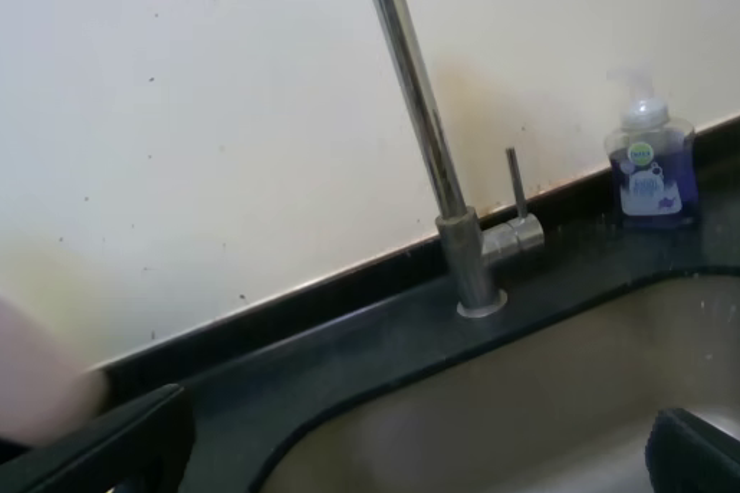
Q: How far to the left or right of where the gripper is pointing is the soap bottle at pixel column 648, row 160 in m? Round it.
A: 0.22 meters to the right
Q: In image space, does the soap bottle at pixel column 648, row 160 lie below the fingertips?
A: No
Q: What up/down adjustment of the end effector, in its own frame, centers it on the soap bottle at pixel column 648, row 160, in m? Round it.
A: 0.06 meters down
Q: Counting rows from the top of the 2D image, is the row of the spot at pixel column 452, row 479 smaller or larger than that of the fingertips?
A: Larger
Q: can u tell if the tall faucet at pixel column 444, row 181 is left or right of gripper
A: Right
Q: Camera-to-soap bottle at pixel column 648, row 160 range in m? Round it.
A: Approx. 0.46 meters
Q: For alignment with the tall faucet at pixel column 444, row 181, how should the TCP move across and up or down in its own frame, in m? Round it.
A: 0.01 meters to the right; 0.06 meters down
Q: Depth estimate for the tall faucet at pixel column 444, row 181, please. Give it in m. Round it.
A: Approx. 0.40 meters
